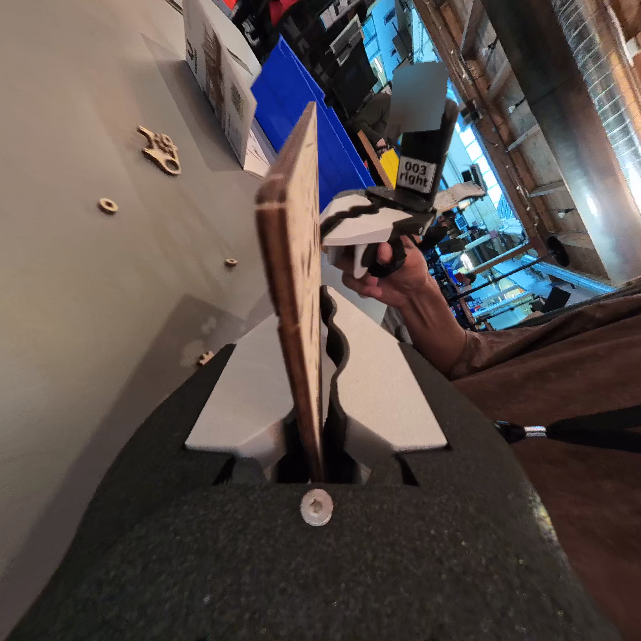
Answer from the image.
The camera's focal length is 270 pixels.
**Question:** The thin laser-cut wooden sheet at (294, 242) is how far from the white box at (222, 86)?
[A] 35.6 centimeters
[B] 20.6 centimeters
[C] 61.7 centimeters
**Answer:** [A]

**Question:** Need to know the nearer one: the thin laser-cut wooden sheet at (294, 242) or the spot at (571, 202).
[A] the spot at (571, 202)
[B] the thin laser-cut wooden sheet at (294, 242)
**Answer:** [B]

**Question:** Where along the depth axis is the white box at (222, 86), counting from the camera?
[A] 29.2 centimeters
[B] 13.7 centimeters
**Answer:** [A]

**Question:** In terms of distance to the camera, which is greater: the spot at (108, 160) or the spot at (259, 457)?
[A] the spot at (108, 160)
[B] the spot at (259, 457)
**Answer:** [A]

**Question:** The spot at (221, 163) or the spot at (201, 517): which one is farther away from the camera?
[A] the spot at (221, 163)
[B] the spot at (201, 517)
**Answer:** [A]

